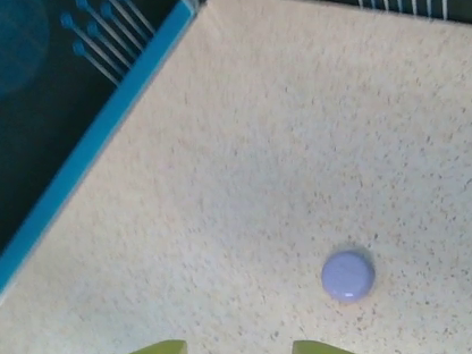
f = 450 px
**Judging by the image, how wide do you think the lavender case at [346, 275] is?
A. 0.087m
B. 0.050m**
B. 0.050m

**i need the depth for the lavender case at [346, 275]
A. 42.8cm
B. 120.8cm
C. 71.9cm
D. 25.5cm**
A. 42.8cm

